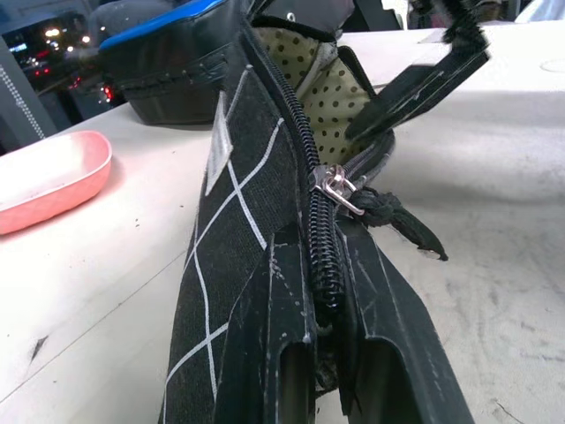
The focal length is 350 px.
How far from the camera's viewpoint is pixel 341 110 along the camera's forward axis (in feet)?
0.556

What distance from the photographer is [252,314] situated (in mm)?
62

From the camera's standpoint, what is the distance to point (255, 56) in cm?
13.2

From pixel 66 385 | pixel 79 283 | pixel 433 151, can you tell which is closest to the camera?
pixel 66 385

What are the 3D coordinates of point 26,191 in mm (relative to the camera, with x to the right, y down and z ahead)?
(-248, -22, 335)

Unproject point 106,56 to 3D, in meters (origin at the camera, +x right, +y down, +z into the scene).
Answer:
(-0.207, -0.187, 0.409)

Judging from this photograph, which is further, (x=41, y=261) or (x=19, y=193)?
(x=19, y=193)

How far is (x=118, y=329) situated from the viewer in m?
0.183

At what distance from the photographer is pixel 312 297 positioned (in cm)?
6.5

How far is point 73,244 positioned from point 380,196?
25.3cm

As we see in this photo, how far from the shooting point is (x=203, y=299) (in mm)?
122

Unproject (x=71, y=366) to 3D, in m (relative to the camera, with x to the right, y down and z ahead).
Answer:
(-0.103, 0.074, 0.169)

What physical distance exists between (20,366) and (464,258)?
0.232 m

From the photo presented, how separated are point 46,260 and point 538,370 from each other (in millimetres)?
294

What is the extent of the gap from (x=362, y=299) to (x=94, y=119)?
23.31 inches

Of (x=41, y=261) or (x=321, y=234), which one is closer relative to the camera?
(x=321, y=234)

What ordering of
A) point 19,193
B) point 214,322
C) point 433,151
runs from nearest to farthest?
point 214,322
point 433,151
point 19,193

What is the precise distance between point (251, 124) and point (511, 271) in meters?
0.141

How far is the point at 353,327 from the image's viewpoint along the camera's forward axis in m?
0.061

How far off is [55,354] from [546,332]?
0.226 m

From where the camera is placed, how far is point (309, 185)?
0.090 metres

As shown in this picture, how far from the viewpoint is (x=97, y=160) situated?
34.7 cm

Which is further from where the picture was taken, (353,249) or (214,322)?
(214,322)
